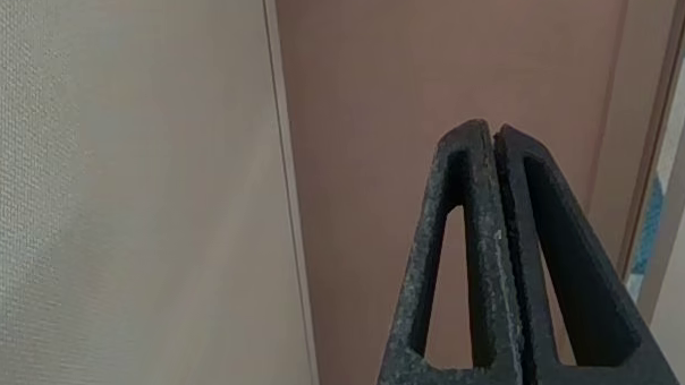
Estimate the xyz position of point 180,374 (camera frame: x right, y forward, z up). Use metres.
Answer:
(-0.087, 0.417, -0.100)

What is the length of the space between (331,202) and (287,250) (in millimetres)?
85

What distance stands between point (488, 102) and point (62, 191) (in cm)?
40.5

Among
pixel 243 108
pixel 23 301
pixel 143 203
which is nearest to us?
pixel 23 301

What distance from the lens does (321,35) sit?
611 mm

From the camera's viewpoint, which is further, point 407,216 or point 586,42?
point 407,216

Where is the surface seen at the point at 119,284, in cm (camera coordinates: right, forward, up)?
(-9.8, 34.2, -4.1)

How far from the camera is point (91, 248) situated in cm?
31.6

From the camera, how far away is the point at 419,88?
2.047 feet

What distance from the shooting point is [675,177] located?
0.548 m

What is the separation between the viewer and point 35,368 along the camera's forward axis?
280 mm

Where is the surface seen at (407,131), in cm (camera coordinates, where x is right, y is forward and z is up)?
(5.9, 65.2, 5.4)

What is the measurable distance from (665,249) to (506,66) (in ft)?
0.661

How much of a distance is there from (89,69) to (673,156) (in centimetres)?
42.5

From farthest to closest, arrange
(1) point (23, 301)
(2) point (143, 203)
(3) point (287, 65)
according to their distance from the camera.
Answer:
(3) point (287, 65), (2) point (143, 203), (1) point (23, 301)

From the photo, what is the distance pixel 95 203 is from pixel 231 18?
7.84 inches

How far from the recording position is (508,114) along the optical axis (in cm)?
61.7

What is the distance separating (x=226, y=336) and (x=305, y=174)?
240 millimetres

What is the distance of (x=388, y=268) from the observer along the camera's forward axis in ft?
2.488

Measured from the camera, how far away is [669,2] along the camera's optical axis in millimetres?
513

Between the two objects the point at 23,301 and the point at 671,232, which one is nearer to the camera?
the point at 23,301

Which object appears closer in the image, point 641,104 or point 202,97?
point 202,97

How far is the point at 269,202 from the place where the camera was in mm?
586
